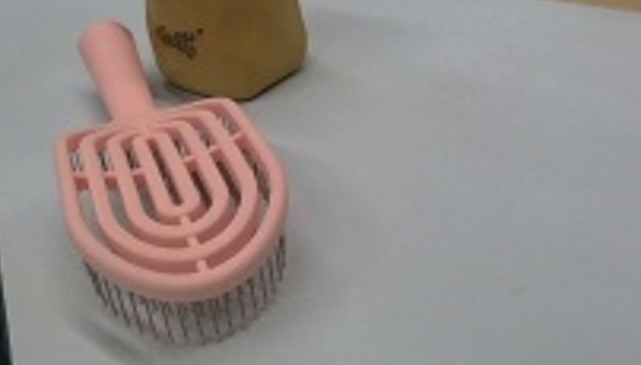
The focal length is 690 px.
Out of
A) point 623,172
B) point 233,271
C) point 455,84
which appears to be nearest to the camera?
point 233,271

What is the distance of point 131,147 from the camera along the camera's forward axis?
0.255 metres

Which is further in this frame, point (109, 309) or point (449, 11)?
point (449, 11)

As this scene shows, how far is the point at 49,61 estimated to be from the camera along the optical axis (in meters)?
0.428

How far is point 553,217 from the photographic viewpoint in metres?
0.245

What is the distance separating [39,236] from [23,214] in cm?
2.1

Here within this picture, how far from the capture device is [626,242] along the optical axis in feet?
0.754

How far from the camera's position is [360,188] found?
10.73 inches

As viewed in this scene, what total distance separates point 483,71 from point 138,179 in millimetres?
185

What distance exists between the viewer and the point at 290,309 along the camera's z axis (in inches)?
8.75

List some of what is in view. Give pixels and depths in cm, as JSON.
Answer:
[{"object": "brush", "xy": [172, 207], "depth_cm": 21.9}]

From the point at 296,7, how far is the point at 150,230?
17.6 centimetres

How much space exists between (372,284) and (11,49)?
13.56 inches

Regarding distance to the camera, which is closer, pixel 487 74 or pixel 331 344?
pixel 331 344

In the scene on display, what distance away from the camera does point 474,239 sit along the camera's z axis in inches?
9.43

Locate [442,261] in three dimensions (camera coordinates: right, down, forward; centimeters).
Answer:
(4.0, 2.6, 23.2)

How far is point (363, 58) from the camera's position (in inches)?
14.64

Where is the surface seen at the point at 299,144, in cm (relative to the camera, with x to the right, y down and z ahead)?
(-1.0, -1.7, 30.7)
